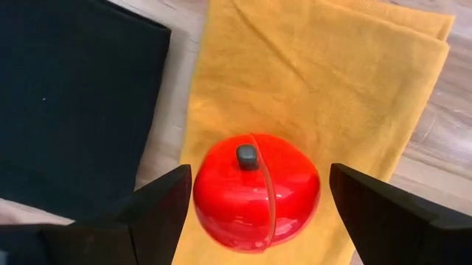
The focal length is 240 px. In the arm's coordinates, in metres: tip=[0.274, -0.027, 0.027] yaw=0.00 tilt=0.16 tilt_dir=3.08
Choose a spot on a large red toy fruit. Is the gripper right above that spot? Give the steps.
Large red toy fruit: pixel (256, 186)
Going straight down, the gripper lands at: (263, 173)
Error right in the picture ≈ -0.002 m
Error up in the picture ≈ 0.002 m
Picture right, in the arm's axes = (cos(yaw), sin(yaw)) = (cos(0.00), sin(0.00)) = (1.000, 0.000)
Picture up, in the arm's axes = (-sin(yaw), cos(yaw)) = (0.000, 1.000)
Move = error right × picture right + error up × picture up = -0.002 × (1.000, 0.000) + 0.002 × (0.000, 1.000) = (-0.002, 0.002) m
New position = tip + move = (0.274, -0.027) + (-0.002, 0.002) = (0.272, -0.025) m
Length of the move = √((-0.002)² + 0.002²) = 0.003 m
Lined up (within 0.02 m)? 0.003 < 0.02, so yes
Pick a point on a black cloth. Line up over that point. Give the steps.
Black cloth: pixel (84, 50)
Going straight down, the gripper lands at: (263, 173)
Error right in the picture ≈ -0.094 m
Error up in the picture ≈ 0.053 m
Picture right, in the arm's axes = (cos(yaw), sin(yaw)) = (cos(0.00), sin(0.00)) = (1.000, 0.000)
Picture up, in the arm's axes = (-sin(yaw), cos(yaw)) = (0.000, 1.000)
Move = error right × picture right + error up × picture up = -0.094 × (1.000, 0.000) + 0.053 × (0.000, 1.000) = (-0.094, 0.053) m
New position = tip + move = (0.274, -0.027) + (-0.094, 0.053) = (0.180, 0.026) m
Length of the move = √((-0.094)² + 0.053²) = 0.108 m
Lined up before the move (within 0.02 m)? 0.108 ≥ 0.02, so no
